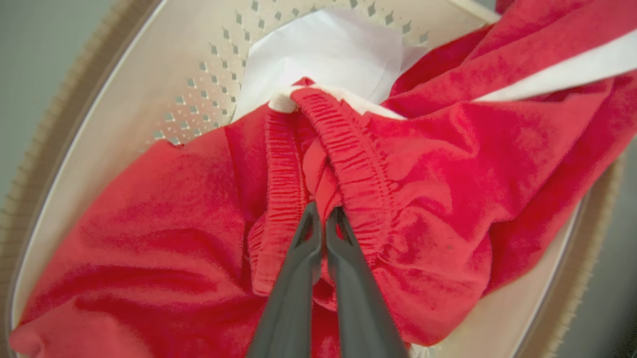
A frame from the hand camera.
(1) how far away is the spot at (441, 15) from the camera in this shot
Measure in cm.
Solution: 13.4 cm or so.
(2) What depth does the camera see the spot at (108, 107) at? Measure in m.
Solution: Close to 0.118 m.
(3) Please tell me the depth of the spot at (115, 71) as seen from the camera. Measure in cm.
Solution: 11.3 cm or so.
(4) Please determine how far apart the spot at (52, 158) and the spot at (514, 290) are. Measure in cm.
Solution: I get 23.7 cm.
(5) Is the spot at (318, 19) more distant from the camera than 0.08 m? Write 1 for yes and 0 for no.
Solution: 1
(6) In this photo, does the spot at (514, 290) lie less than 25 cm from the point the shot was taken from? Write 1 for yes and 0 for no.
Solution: 1
